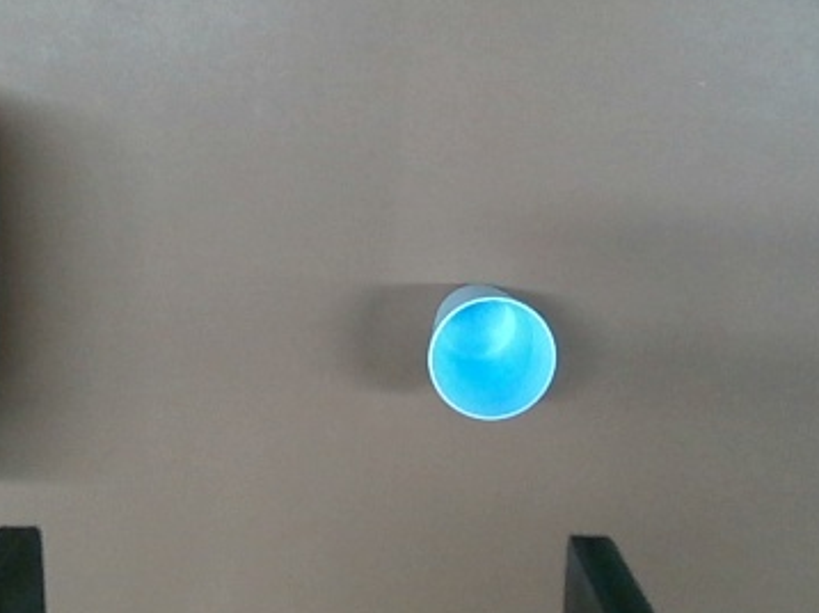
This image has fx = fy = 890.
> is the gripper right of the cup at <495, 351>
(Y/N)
N.
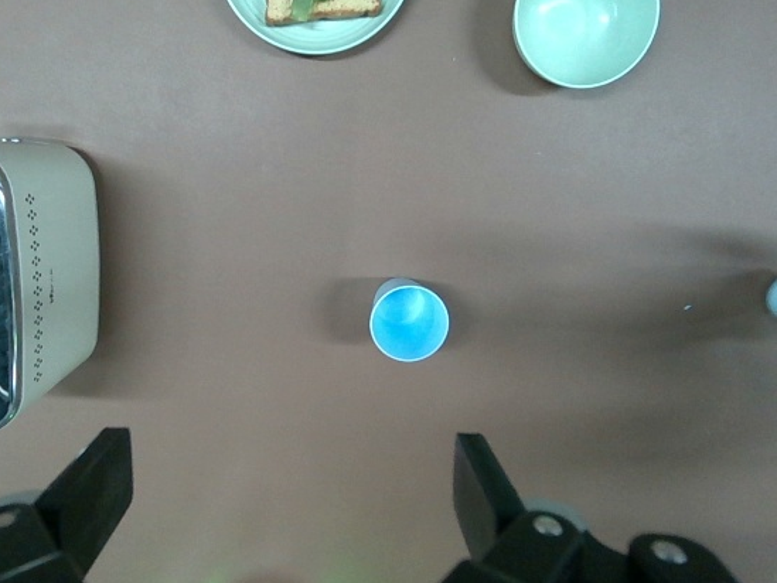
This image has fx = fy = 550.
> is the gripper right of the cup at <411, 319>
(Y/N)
N.
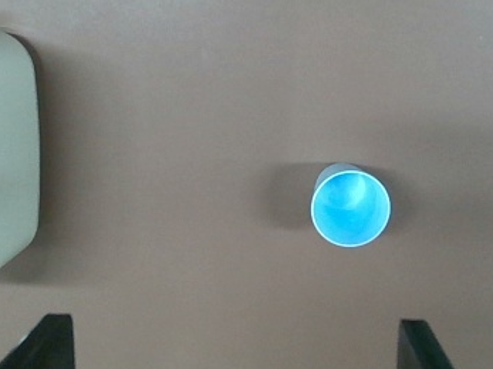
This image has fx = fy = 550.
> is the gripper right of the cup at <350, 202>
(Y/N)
N.
